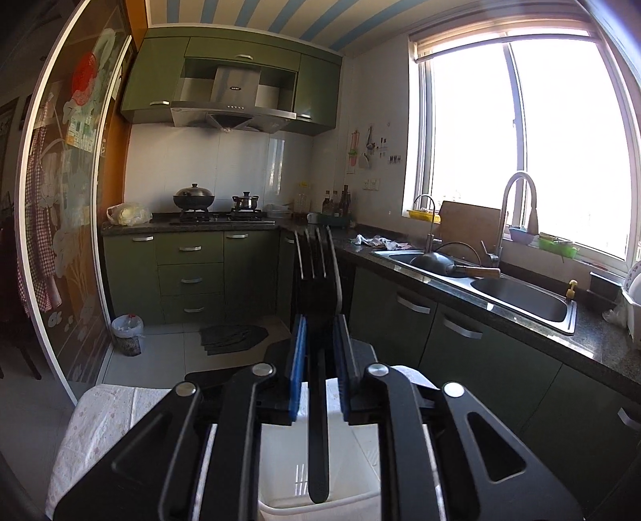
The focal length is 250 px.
pixel [250, 136] depth value	194.4 centimetres
depth of pixel [452, 358]	57.8 centimetres
3D distance between pixel [451, 339] and pixel [513, 158]	99.3 centimetres
far object pixel [513, 158] vs pixel [351, 434]	pixel [513, 158]
distance pixel [351, 434] to pixel [262, 118]	195.2 centimetres
pixel [262, 118] range from camera	162.1 centimetres
distance between pixel [452, 358] and pixel [250, 136]	218.3 centimetres
